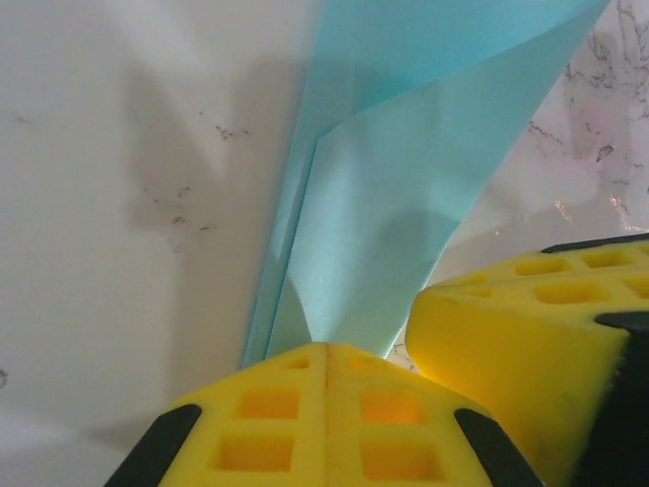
Need depth of the folded teal paper @ (406, 172) from the camera. Measure in mm. Answer: about 100 mm
I'd like the distance from the camera to pixel (445, 333). Measure in mm. Answer: about 77 mm
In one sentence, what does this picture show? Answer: It shows yellow and black gripper fingers close to a folded light blue-green sheet on a white, marble-patterned surface.
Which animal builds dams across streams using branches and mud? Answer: Beavers build dams from branches and mud.
Is pixel (318, 131) nearer than 40 mm to the camera or not? Answer: no
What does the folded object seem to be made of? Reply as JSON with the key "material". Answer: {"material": "paper"}
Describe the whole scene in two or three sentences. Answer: A folded light blue-green sheet lies on a pale surface with dark, marble-like veins. Yellow gripper fingers with rectangular openings and black parts reach in from the bottom and right. Soft shadows fall across the surface and the sheet.
